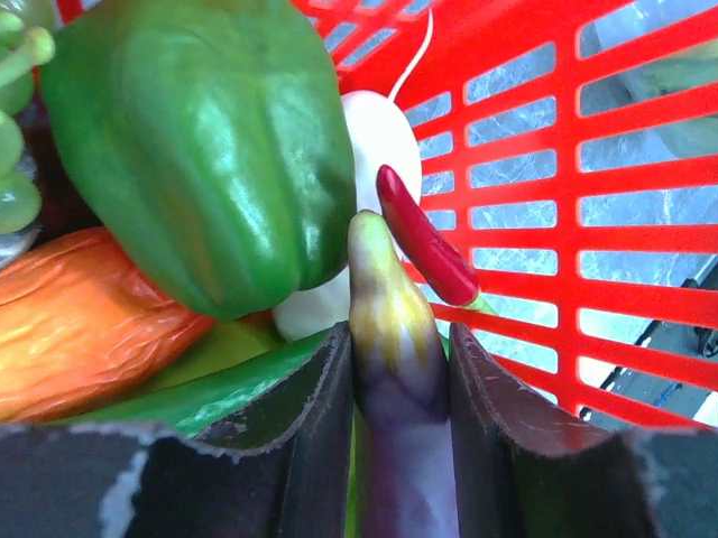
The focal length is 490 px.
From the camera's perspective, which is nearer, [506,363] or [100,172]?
[100,172]

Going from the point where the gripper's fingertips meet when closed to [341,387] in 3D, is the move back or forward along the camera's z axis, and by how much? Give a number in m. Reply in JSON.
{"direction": "back", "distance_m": 0.047}

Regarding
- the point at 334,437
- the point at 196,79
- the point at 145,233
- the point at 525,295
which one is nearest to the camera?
the point at 334,437

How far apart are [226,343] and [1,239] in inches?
2.95

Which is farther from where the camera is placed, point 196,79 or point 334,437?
point 196,79

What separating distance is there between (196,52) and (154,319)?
0.08m

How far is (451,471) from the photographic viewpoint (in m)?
0.12

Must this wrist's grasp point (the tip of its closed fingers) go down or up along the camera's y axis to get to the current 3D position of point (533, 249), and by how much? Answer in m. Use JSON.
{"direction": "up", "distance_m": 0.025}

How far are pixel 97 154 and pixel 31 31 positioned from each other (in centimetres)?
2.9

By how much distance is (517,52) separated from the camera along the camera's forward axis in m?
0.15

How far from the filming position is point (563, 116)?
0.14 m

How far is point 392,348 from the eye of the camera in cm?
12.1

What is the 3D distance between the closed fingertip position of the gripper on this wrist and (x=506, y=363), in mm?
46

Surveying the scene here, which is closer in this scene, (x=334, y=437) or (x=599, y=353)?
(x=334, y=437)

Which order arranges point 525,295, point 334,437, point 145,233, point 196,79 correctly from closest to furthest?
1. point 334,437
2. point 196,79
3. point 145,233
4. point 525,295

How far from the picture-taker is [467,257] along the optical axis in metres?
0.18

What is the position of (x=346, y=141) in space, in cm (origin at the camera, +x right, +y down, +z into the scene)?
(-0.3, -3.7, 14.1)

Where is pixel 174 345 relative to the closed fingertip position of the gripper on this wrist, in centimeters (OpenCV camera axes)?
(-7.4, 0.7, 1.9)

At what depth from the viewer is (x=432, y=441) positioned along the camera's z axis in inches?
4.78

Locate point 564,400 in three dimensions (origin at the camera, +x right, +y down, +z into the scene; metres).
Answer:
(0.065, 0.041, 0.146)

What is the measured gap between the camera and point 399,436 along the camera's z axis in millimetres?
121

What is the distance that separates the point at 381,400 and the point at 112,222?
8.7 centimetres

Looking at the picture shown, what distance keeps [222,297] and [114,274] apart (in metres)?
0.04

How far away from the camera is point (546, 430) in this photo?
0.07 metres

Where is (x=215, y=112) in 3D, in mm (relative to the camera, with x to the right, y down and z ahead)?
(-33, -36, 116)

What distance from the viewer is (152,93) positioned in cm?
11.4

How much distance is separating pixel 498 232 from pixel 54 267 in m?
0.14
